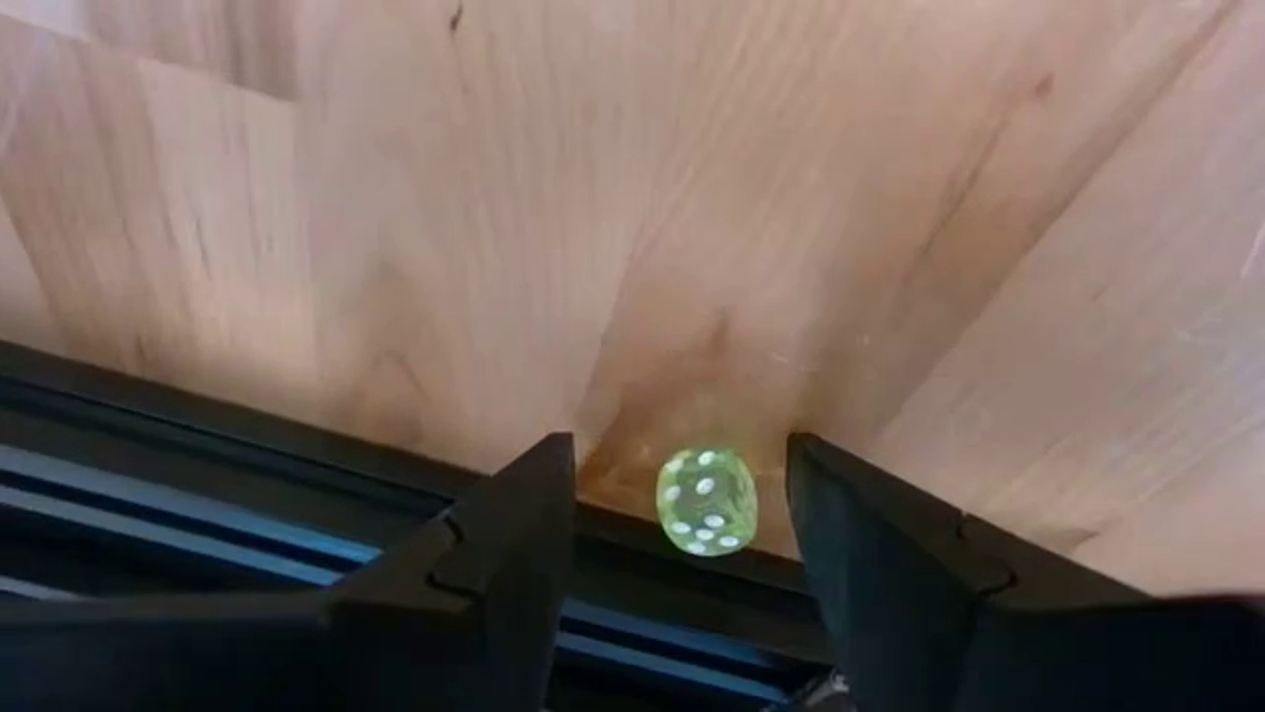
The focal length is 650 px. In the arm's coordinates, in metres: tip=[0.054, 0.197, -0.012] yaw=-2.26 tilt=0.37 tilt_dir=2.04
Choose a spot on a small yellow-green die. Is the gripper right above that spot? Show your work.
Small yellow-green die: pixel (704, 501)
Going straight down, the gripper lands at: (691, 460)
Gap right in the picture ≈ 0.002 m
Gap up in the picture ≈ -0.004 m
Picture right, in the arm's axes = (cos(yaw), sin(yaw)) = (cos(-2.26), sin(-2.26)) = (-0.636, -0.772)
Picture up, in the arm's axes = (-sin(yaw), cos(yaw)) = (0.772, -0.636)
Move = gap right × picture right + gap up × picture up = 0.002 × (-0.636, -0.772) + (-0.004) × (0.772, -0.636) = (-0.004, 0.001) m
New position = tip + move = (0.054, 0.197) + (-0.004, 0.001) = (0.050, 0.198) m
Distance to move = √((-0.004)² + 0.001²) = 0.004 m
Lined up (within 0.02 m)? 0.004 < 0.02, so yes
